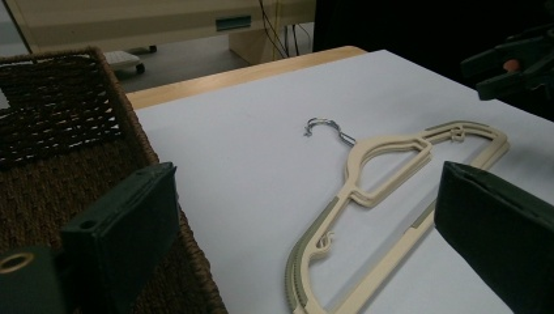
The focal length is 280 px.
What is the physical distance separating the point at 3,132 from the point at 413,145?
19.26 inches

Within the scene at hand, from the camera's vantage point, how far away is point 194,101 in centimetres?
46.0

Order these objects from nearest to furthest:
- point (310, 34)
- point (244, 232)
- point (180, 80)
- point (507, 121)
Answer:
point (244, 232) → point (507, 121) → point (180, 80) → point (310, 34)

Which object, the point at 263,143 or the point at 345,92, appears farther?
the point at 345,92

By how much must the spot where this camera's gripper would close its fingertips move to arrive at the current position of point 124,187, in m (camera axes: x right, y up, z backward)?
(-0.050, -0.001, 0.039)

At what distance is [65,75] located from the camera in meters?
0.299

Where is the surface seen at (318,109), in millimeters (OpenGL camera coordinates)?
(67, 79, -466)

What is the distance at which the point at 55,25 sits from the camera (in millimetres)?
1122

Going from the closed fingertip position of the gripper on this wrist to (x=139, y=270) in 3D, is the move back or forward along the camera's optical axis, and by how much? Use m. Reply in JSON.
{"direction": "back", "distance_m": 0.044}

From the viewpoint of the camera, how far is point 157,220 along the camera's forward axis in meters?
0.078

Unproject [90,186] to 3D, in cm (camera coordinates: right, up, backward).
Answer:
(-20.0, -3.1, -30.2)

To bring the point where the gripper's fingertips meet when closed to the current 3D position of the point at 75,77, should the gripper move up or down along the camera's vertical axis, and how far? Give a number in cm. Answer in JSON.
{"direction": "up", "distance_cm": 9.4}

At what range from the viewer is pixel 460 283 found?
0.255 metres

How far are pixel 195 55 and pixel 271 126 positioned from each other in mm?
1859

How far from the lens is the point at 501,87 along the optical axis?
0.320 meters

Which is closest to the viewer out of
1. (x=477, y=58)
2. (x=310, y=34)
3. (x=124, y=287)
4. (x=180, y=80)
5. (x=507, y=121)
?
(x=124, y=287)

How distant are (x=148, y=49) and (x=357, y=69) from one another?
6.435 feet

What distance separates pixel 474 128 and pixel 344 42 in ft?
3.555

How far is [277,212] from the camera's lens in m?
0.302

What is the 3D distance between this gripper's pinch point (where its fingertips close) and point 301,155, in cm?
26.4

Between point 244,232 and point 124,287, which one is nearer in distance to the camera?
point 124,287

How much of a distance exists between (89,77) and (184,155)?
0.439 feet

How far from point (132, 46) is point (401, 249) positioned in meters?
1.445

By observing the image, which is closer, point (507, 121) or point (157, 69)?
point (507, 121)

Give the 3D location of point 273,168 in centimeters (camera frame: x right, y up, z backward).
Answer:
(-0.5, -1.4, -35.4)

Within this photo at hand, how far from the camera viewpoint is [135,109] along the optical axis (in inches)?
18.06

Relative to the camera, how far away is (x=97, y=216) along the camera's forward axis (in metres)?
0.061
